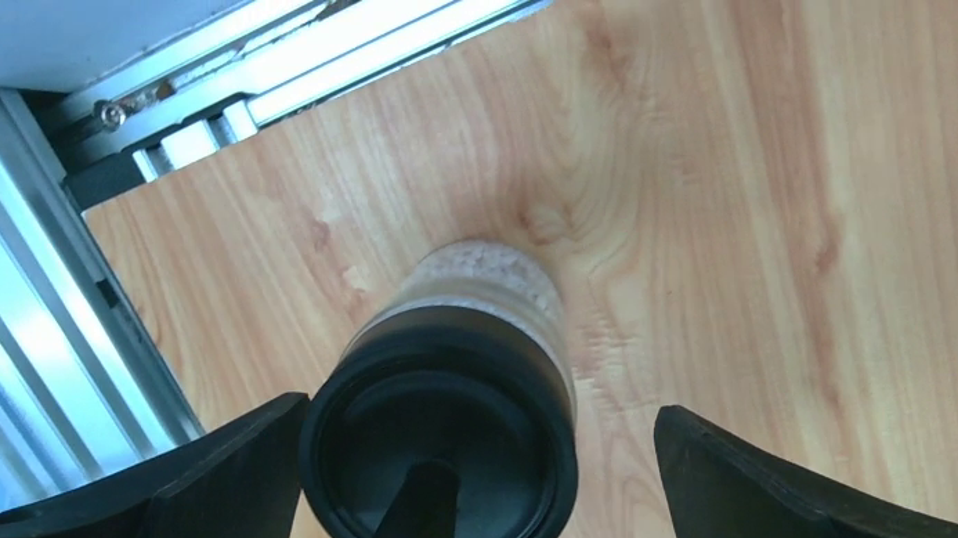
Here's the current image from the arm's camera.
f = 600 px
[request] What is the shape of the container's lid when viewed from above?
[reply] The lid is circular.
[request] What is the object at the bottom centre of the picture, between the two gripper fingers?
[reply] A jar with a black lid
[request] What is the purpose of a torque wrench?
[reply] A torque wrench is used to tighten a fastener to a specified torque.
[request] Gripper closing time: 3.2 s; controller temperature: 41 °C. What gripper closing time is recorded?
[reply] 3.2 s
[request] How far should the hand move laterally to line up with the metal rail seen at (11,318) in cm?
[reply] left 19.7
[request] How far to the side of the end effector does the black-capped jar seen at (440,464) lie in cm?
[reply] left 0.8
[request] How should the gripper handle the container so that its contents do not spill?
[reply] The gripper should hold it firmly around its sides and keep it upright while moving it slowly.
